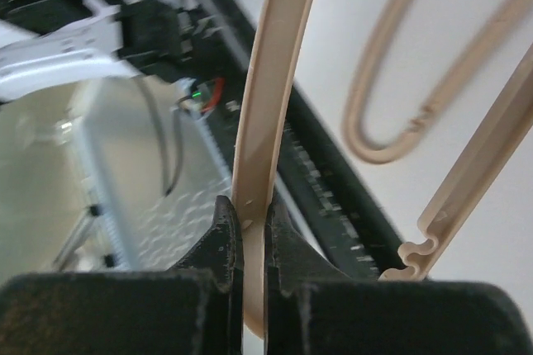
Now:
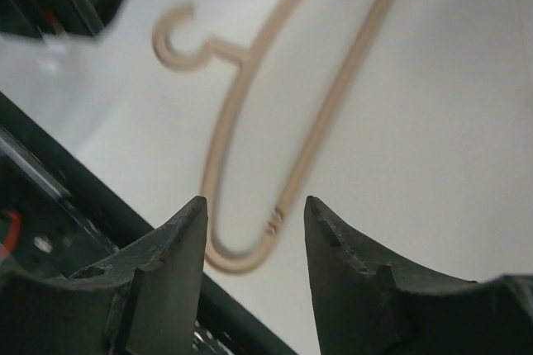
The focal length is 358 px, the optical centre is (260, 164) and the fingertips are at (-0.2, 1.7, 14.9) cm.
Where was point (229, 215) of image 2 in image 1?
[379, 107]
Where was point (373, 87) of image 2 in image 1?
out of view
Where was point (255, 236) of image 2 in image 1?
[398, 131]
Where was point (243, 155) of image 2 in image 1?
[406, 45]
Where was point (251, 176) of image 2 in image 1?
[409, 69]
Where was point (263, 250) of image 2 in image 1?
[402, 145]
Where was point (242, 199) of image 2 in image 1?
[394, 92]
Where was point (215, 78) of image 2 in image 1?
out of view
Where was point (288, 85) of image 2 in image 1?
out of view
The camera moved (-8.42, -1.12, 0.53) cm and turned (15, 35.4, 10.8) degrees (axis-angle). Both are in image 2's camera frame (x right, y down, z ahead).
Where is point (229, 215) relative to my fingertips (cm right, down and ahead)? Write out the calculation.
Match in image 1: (379, 107)
Lens distortion: small
Corrected for the turn = (379, 107) rotated by (-15, -35.4, -10.8) degrees = (147, 204)
Parallax in x = 147 - 229 = -82 px
Pixels from centre = 147 - 260 = -113 px
Depth = (focal length * move right - pixels from centre * move ahead) / parallax = (358 * (-8.42) - (-113) * 0.53) / (-82) = (-3014.36 - (-59.89)) / (-82) = -2954.47 / (-82) = 36.0 cm
Right of the camera = (x - centre x) * depth / focal length = (229 - 260) * 36.0 / 358 = -3.1 cm
Down from the camera = (y - centre y) * depth / focal length = (215 - 164) * 36.0 / 358 = 5.1 cm
From the fingertips = (right, down, depth) - fingertips = (-3.1, 5.1, 36.0) - (-0.2, 1.7, 14.9) = (-2.9, 3.4, 21.1) cm
Would closing now pinch that exact spot? no
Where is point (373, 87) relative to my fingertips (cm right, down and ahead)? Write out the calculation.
Match in image 1: out of view, so can't triangulate
Depth by eye ~ 36.3 cm
Right of the camera ~ 11.6 cm
Down from the camera ~ -7.9 cm
From the fingertips = (right, down, depth) - fingertips = (11.6, -7.9, 36.3) - (-0.2, 1.7, 14.9) = (11.8, -9.6, 21.4) cm
Would closing now pinch that exact spot? no
